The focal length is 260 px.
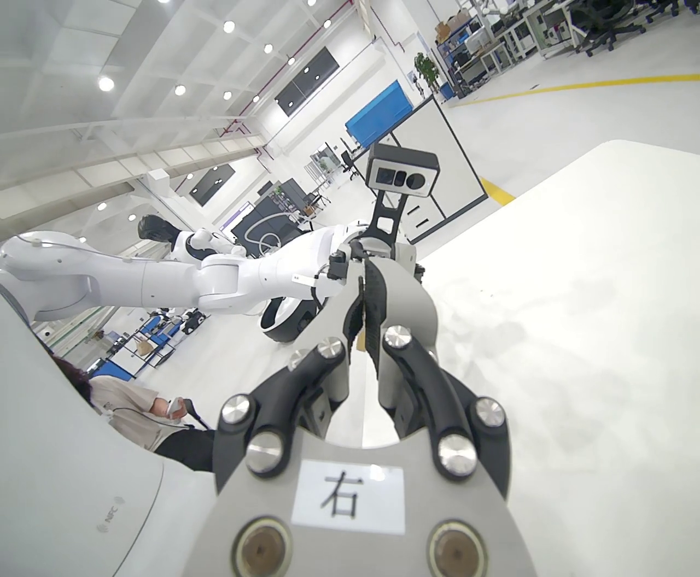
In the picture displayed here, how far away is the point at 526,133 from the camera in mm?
2481

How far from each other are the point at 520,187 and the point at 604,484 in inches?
84.02

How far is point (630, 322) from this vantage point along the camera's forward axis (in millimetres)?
244

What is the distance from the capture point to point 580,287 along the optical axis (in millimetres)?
309

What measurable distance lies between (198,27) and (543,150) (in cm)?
459.4

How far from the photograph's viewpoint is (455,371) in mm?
345

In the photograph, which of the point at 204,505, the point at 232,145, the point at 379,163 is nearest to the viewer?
the point at 379,163

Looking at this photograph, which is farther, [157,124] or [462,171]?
[157,124]

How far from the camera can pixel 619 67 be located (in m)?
2.15

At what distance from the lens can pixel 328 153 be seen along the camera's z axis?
18.569 ft

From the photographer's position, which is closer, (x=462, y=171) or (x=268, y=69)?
(x=462, y=171)

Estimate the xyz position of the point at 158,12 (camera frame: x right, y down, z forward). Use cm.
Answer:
(-228.8, -302.3, 267.0)

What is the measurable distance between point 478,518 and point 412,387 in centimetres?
3.4

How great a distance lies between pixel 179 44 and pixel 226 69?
1.30m

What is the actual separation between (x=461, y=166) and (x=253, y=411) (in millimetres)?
2145

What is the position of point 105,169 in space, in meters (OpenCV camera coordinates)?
(-3.880, -1.614, 3.751)

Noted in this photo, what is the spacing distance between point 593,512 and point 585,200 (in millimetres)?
421

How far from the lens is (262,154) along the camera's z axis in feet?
19.05

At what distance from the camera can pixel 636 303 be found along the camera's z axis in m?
0.25

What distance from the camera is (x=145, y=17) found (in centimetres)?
261.2

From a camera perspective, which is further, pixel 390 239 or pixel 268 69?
pixel 268 69

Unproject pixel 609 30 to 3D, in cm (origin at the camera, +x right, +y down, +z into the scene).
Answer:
(294.5, -281.9, 263.6)

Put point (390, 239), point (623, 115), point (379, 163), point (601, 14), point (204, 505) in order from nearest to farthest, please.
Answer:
point (379, 163) → point (390, 239) → point (204, 505) → point (623, 115) → point (601, 14)
